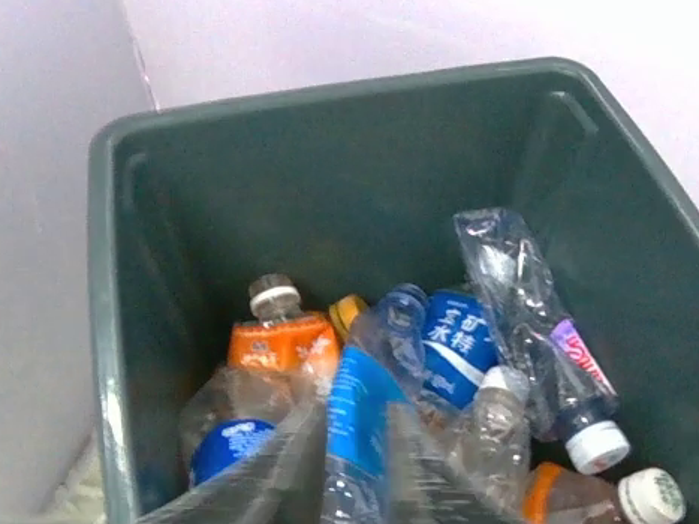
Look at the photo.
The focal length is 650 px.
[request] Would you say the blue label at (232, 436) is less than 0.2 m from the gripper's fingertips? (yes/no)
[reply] yes
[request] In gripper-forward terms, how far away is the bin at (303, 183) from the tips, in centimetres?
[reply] 21.6
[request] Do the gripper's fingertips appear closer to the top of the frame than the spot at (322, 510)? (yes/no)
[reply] yes
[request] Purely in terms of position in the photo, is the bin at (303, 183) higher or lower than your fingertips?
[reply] higher
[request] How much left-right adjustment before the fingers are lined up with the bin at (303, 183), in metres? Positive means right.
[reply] -0.041
